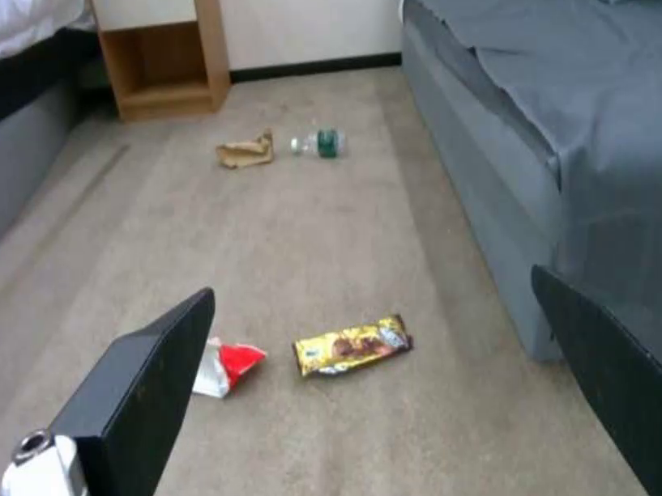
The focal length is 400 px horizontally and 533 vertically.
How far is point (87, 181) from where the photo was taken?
1.298 m

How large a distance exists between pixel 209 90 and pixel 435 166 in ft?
3.205

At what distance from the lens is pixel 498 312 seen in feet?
2.402

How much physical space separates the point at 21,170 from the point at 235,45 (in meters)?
0.957

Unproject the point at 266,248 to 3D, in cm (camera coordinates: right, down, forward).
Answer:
(-15.2, 0.1, 95.0)

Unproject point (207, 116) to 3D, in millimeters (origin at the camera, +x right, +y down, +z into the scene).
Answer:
(-498, -402, 1632)

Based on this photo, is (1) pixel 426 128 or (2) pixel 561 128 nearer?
(2) pixel 561 128

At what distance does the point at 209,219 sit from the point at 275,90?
0.874 meters

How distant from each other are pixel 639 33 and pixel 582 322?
3.045 feet

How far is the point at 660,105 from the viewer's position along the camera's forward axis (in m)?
0.507

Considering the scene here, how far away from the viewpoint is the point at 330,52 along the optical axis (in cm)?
187.2

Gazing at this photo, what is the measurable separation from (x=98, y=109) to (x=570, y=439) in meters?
1.990

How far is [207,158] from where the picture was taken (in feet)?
4.394

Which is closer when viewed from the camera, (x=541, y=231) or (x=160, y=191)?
(x=541, y=231)

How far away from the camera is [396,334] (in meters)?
0.704

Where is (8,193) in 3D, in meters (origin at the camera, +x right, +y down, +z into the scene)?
(-0.900, -0.114, 1.137)

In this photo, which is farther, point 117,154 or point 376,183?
point 117,154

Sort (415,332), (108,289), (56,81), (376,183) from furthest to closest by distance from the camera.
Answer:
1. (56,81)
2. (376,183)
3. (108,289)
4. (415,332)

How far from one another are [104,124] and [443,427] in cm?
165.1

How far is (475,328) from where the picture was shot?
2.342 ft

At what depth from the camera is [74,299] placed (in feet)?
2.886

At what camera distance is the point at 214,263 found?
928 millimetres

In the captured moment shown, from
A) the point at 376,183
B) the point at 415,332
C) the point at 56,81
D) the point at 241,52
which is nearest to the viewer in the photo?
the point at 415,332
